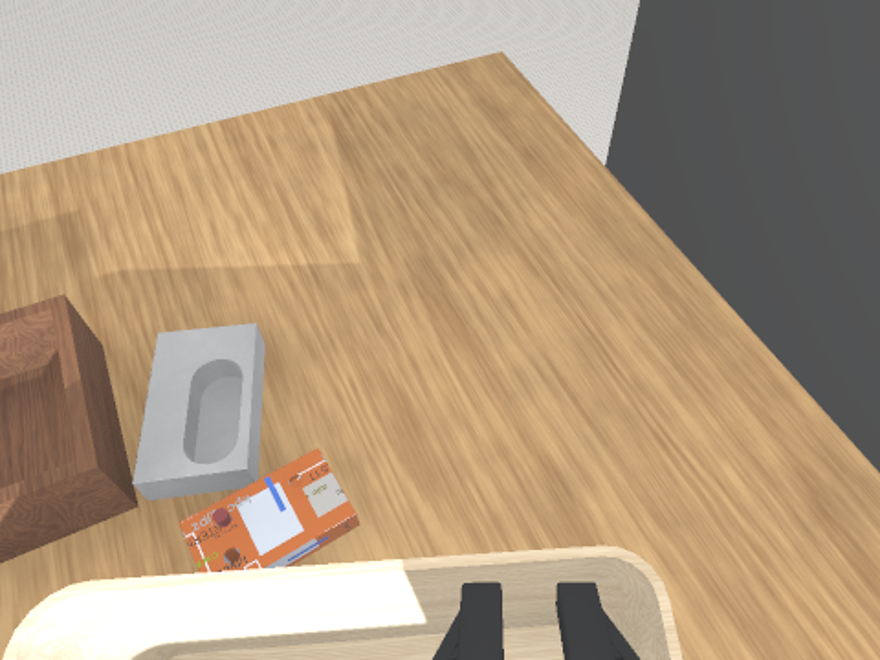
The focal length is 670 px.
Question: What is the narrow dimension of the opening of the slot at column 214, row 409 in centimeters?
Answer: 3 centimetres

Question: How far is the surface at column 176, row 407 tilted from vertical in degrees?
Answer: 89 degrees

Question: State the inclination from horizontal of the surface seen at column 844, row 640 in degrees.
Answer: 0 degrees

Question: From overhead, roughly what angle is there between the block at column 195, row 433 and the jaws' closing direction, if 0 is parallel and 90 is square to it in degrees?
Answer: 81 degrees

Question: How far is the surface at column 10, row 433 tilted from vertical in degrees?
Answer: 90 degrees

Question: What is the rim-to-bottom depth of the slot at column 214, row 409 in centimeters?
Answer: 2 centimetres

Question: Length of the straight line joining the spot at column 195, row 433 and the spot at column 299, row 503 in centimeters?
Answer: 9 centimetres

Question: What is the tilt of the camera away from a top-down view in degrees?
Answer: 37 degrees

